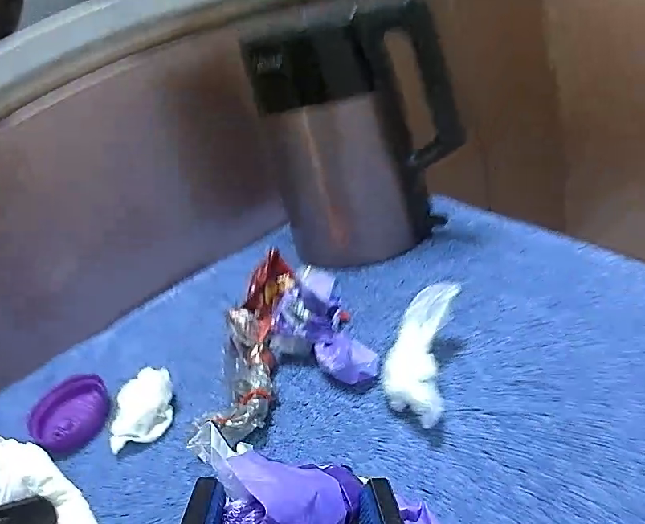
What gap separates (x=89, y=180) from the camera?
490 mm

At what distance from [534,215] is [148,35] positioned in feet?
2.749

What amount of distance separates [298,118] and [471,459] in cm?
31.9

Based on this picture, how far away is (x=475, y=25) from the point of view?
2.565ft

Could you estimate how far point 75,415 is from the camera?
1.267ft

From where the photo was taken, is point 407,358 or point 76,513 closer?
point 76,513

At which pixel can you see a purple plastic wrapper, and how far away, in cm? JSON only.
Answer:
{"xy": [293, 515], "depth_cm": 10.3}

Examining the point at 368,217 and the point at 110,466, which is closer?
the point at 110,466

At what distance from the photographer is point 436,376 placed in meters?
0.323

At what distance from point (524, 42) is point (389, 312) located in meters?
0.769

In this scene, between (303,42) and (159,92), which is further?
(159,92)

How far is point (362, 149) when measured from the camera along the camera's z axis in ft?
1.451

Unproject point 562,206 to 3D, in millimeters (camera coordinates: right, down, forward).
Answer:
(565, -154, 1077)

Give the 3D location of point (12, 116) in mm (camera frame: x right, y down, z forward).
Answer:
(-308, -166, 423)

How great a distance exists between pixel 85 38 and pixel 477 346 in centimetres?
47.6

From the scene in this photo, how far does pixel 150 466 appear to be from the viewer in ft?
1.029

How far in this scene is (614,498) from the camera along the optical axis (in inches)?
7.94

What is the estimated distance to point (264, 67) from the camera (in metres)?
0.422
